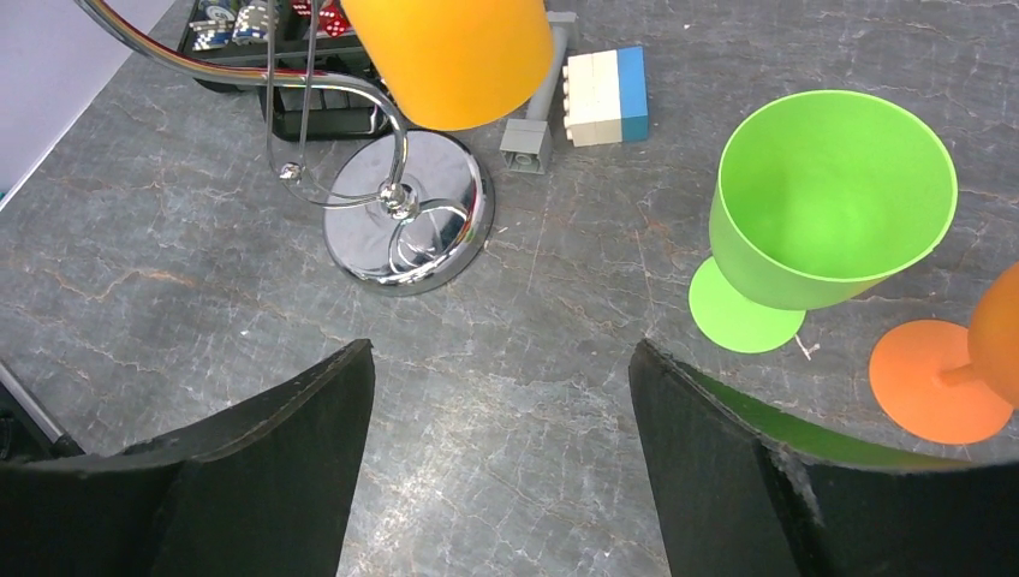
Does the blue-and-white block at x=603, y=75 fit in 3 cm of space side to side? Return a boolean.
false
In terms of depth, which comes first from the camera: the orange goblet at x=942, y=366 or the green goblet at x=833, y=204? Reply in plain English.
Of the orange goblet at x=942, y=366 and the green goblet at x=833, y=204, the camera is closer to the green goblet.
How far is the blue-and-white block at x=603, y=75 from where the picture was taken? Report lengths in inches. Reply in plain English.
Along the camera's viewing axis, the blue-and-white block at x=603, y=75 is 15.7 in out.
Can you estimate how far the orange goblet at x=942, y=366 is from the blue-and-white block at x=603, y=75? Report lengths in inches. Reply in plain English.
The orange goblet at x=942, y=366 lies at a distance from the blue-and-white block at x=603, y=75 of about 11.7 in.
